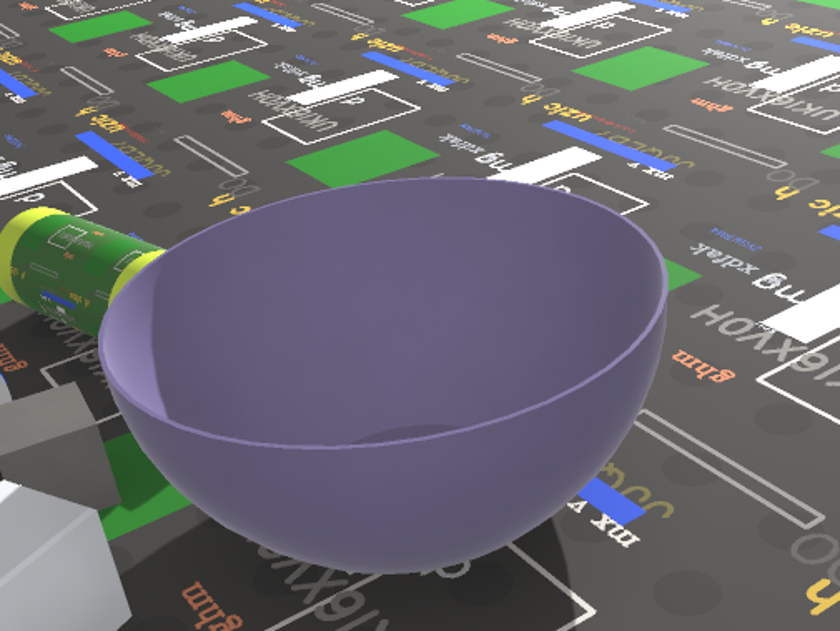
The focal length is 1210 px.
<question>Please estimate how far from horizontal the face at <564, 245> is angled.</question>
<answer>80°</answer>
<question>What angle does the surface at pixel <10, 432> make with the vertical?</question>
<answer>90°</answer>
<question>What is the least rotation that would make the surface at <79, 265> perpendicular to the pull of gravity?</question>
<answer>39°</answer>
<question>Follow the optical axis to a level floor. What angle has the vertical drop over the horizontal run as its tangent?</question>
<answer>28°</answer>
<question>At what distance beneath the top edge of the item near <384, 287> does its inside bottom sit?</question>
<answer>8 centimetres</answer>
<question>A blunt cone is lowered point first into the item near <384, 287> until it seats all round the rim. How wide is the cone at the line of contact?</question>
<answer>18 centimetres</answer>
